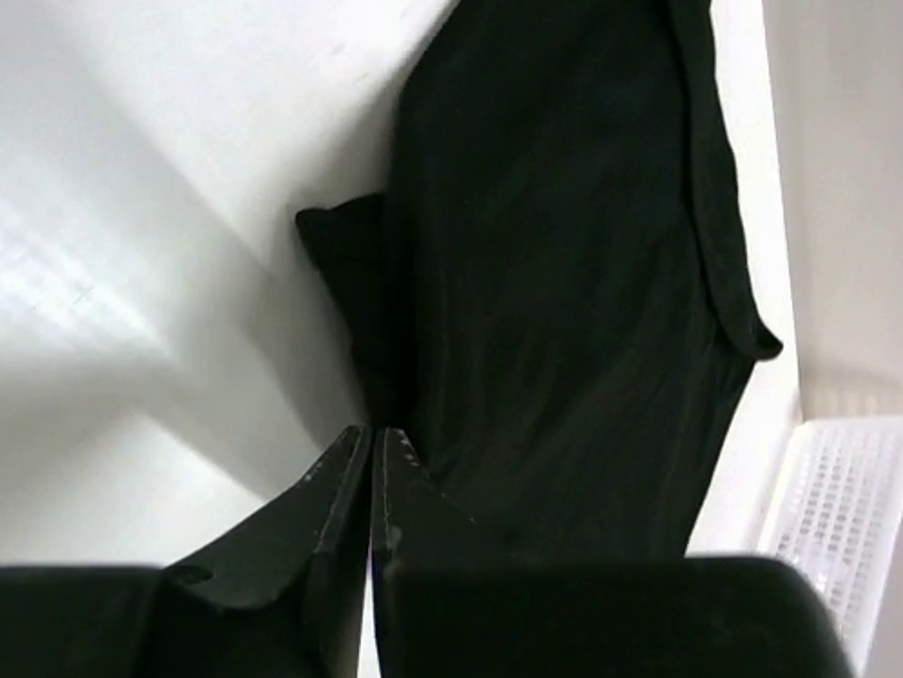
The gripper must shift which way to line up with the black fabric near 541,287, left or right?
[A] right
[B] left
[A] right
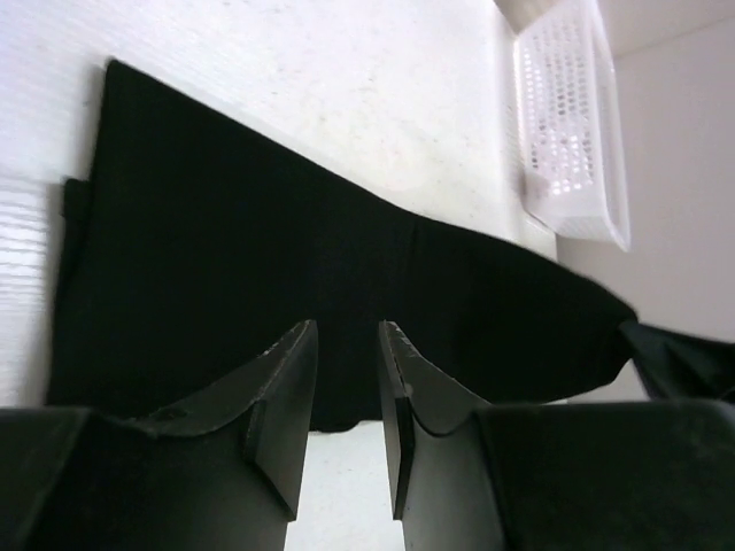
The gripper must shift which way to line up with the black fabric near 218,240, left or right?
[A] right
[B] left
[B] left
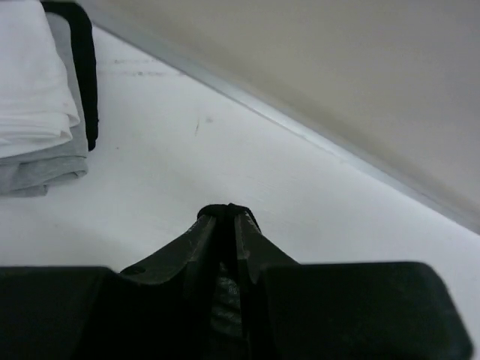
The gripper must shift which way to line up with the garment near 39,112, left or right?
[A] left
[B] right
[A] left
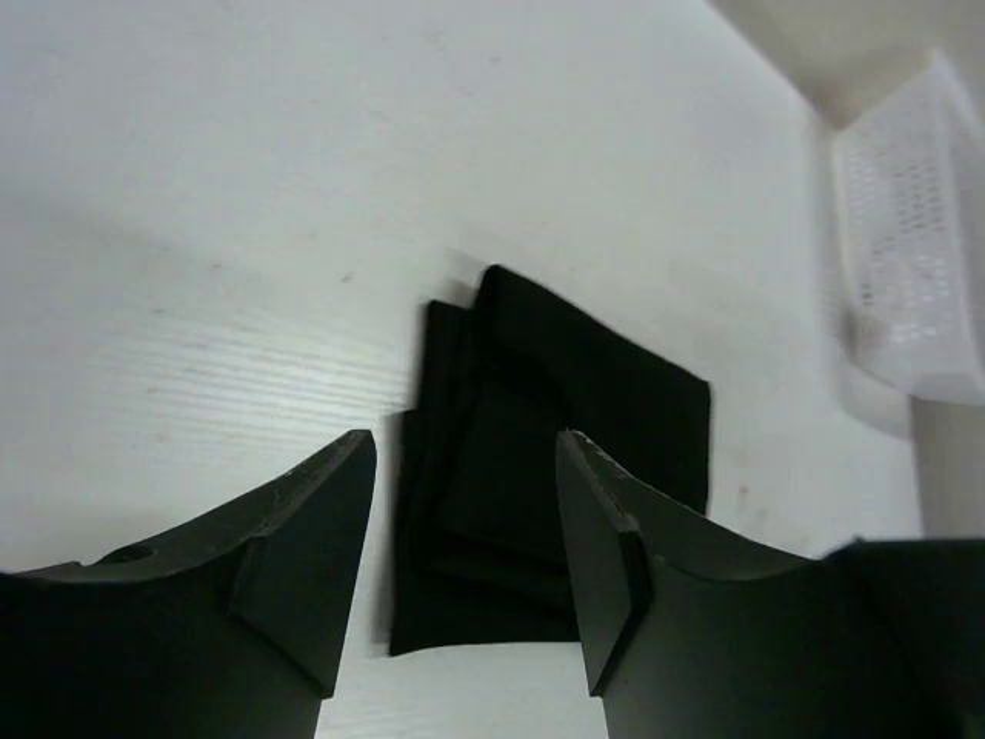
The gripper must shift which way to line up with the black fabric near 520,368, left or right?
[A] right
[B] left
[A] right
